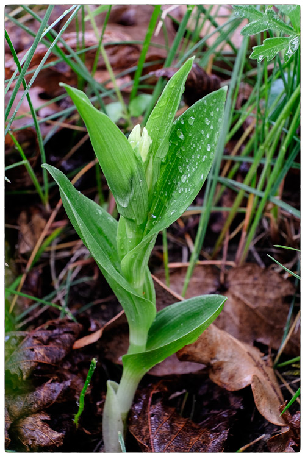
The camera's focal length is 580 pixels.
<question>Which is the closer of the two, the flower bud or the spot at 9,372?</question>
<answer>It looks like the flower bud is nearer.</answer>
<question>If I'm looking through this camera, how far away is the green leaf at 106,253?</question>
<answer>Its depth is about 241 millimeters.</answer>
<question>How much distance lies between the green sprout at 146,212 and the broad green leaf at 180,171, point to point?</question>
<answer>Best guess: 21 millimeters.</answer>
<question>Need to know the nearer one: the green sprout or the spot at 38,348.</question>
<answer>The green sprout is in front.</answer>
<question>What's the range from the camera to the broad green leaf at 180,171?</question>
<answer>It's about 222 millimeters away.</answer>
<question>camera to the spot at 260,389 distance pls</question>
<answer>It's about 255 millimeters away.</answer>
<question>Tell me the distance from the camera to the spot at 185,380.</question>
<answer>About 274 millimeters from the camera.</answer>
